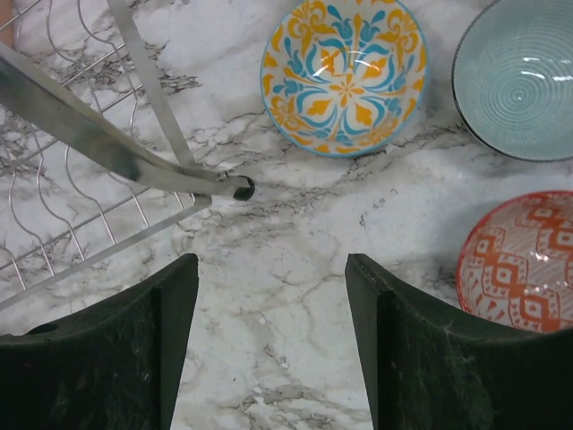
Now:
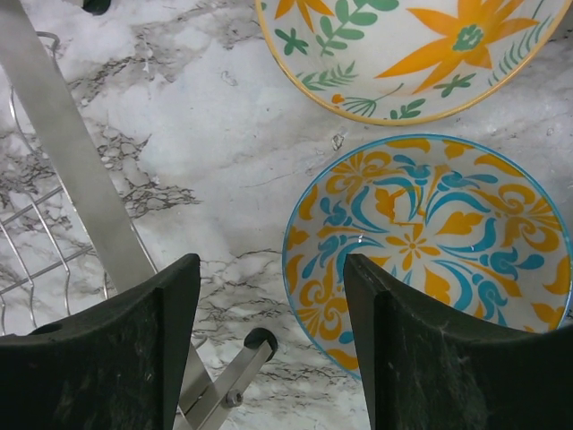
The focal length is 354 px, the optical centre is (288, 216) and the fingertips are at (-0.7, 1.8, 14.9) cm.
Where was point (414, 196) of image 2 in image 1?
[345, 55]
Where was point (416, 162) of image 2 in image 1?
[342, 16]
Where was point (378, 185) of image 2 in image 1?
[322, 46]
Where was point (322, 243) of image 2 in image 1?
[286, 80]
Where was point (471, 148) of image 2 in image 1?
out of view
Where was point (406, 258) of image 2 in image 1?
[343, 98]
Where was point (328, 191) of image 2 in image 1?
[289, 33]
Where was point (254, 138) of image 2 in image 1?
[242, 36]
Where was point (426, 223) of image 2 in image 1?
[354, 73]
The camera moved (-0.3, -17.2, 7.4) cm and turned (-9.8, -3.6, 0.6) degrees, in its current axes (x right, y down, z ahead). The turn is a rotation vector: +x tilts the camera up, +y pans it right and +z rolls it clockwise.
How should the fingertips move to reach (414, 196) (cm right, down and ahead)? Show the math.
In image 1: (345, 55)
Lens distortion: small
Without the rotation = (345, 55) rotated by (9.8, 3.6, -0.6) degrees = (373, -29)
Disparity in y = -29 - 196 = -225 px
Pixels from centre = -29 - 216 = -245 px
Depth = (focal length × move down - pixels from centre × move ahead) / disparity = (354 × (-17.2) - (-245) × 7.4) / (-225) = (-6088.8 - (-1813)) / (-225) = -4275.8 / (-225) = 19.0 cm
Right of the camera = (x - centre x) × depth / focal length = (414 - 288) × 19.0 / 354 = 6.8 cm
Down from the camera = (y - centre y) × depth / focal length = (196 - 216) × 19.0 / 354 = -1.1 cm
Offset = (right, down, depth) - fingertips = (6.8, -1.1, 19.0) - (-0.7, 1.8, 14.9) = (7.5, -2.9, 4.1) cm
Would closing now pinch that exact spot? no
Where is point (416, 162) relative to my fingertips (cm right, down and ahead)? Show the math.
In image 1: (342, 16)
Lens distortion: small
Without the rotation = (342, 16) rotated by (9.8, 3.6, -0.6) degrees = (371, -78)
Disparity in y = -78 - 162 = -240 px
Pixels from centre = -78 - 216 = -294 px
Depth = (focal length × move down - pixels from centre × move ahead) / disparity = (354 × (-17.2) - (-294) × 7.4) / (-240) = (-6088.8 - (-2175.6)) / (-240) = -3913.2 / (-240) = 16.3 cm
Right of the camera = (x - centre x) × depth / focal length = (416 - 288) × 16.3 / 354 = 5.9 cm
Down from the camera = (y - centre y) × depth / focal length = (162 - 216) × 16.3 / 354 = -2.5 cm
Offset = (right, down, depth) - fingertips = (5.9, -2.5, 16.3) - (-0.7, 1.8, 14.9) = (6.6, -4.3, 1.4) cm
Would closing now pinch that exact spot? no
